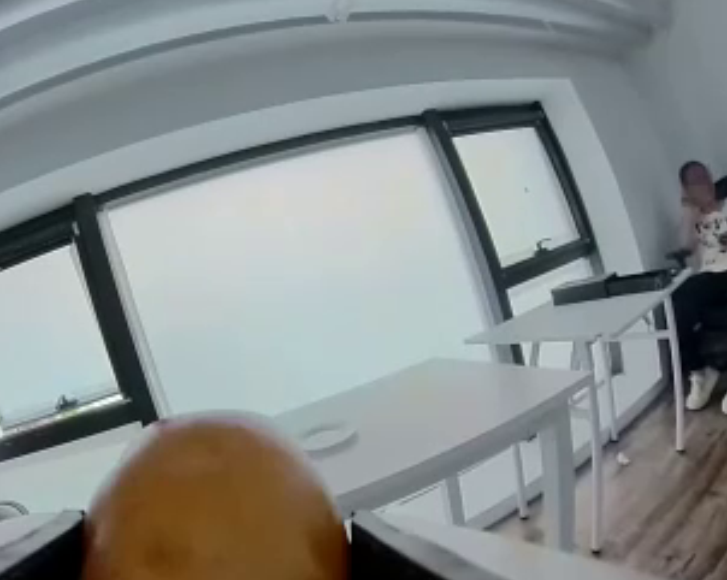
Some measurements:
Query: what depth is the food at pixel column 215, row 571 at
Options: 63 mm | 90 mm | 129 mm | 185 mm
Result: 63 mm
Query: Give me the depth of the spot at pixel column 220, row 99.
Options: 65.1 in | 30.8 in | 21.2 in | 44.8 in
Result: 44.8 in
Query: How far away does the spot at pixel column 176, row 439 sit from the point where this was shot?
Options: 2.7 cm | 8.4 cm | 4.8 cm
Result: 8.4 cm
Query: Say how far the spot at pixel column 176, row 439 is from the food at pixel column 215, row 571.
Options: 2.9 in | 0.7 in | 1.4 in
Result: 1.4 in
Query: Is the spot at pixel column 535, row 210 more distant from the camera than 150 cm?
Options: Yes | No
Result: Yes
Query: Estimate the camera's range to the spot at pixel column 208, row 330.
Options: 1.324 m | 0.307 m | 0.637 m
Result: 1.324 m
